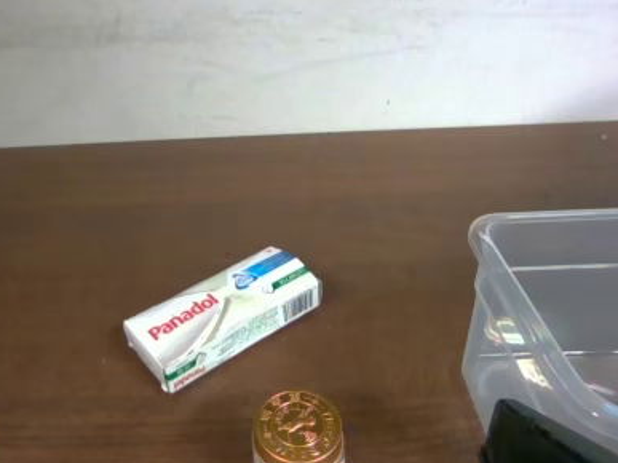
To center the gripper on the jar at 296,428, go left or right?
Right.
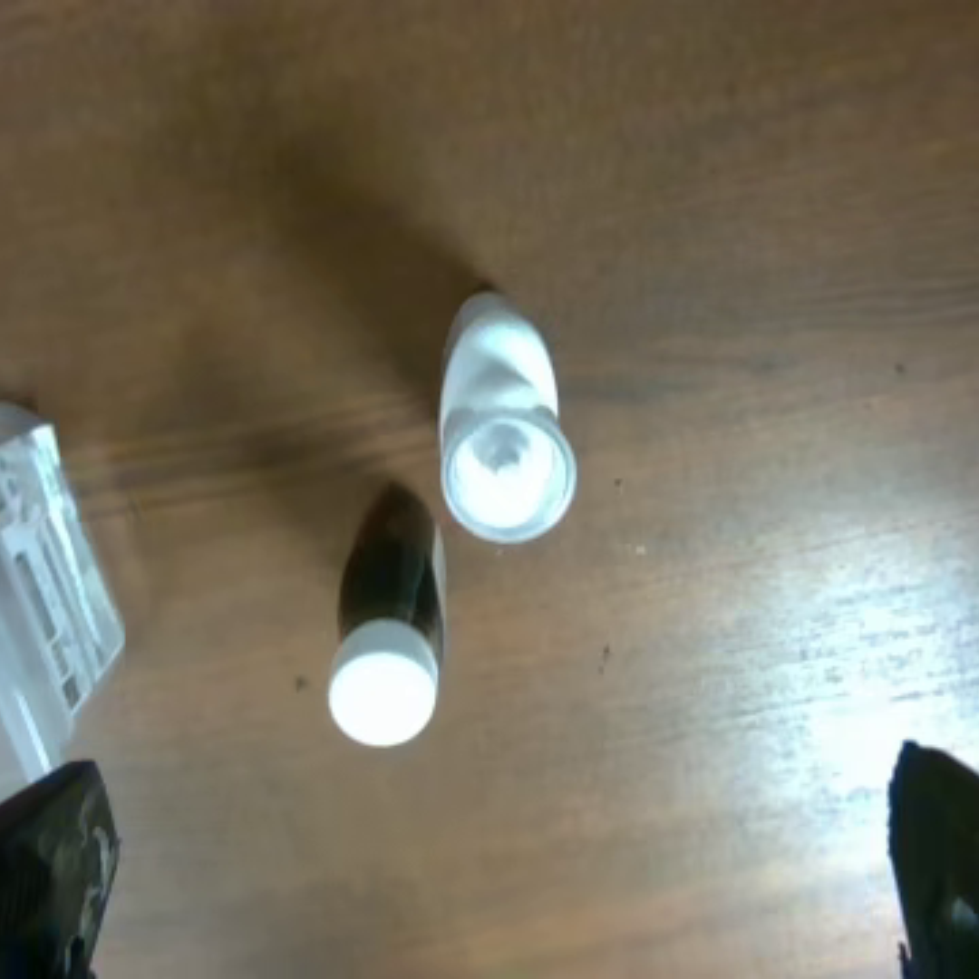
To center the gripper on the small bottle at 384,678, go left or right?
Left.
